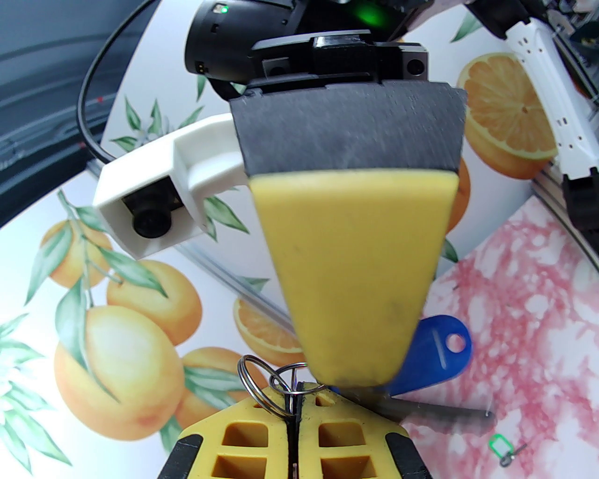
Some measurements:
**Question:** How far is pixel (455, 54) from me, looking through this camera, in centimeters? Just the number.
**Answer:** 45.7

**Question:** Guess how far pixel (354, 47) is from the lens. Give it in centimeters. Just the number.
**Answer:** 7.7

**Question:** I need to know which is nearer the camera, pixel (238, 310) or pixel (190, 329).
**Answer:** pixel (190, 329)

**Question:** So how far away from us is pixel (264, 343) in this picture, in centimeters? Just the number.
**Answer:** 82.1

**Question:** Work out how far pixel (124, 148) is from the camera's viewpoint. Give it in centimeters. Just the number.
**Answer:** 76.1

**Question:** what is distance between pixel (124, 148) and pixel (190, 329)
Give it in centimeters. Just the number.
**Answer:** 52.5

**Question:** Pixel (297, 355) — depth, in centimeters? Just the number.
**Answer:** 85.7

